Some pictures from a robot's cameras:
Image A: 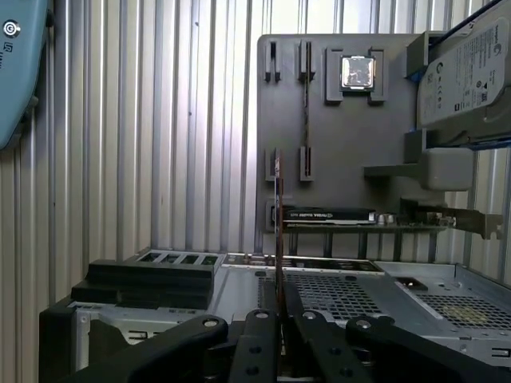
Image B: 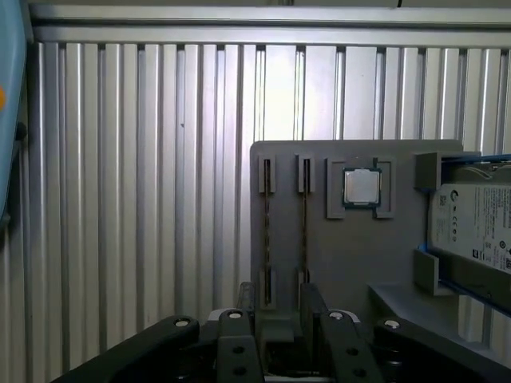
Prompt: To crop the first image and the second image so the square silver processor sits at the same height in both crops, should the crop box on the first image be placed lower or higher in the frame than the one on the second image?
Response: higher

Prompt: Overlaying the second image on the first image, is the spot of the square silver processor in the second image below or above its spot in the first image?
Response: below

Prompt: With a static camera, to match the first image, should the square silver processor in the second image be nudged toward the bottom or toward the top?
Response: toward the top

